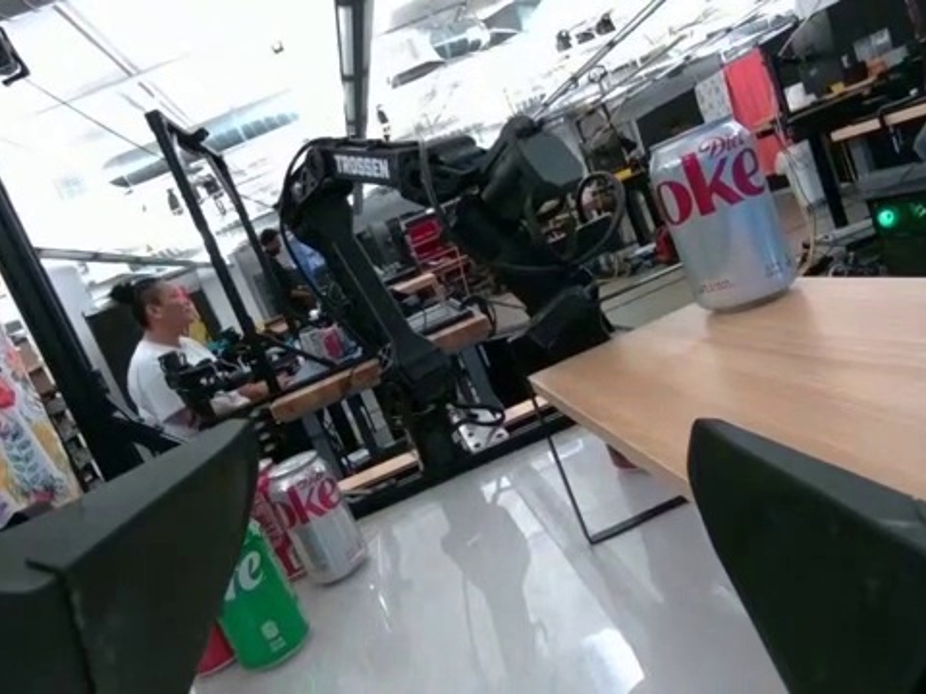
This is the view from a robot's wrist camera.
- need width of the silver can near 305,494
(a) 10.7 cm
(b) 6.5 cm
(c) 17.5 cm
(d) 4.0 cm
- b
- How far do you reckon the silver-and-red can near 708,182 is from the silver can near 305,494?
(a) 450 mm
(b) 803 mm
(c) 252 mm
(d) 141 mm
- a
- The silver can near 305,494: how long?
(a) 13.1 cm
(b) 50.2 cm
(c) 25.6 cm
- a
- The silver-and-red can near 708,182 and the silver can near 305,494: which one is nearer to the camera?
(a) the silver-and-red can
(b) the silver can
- a
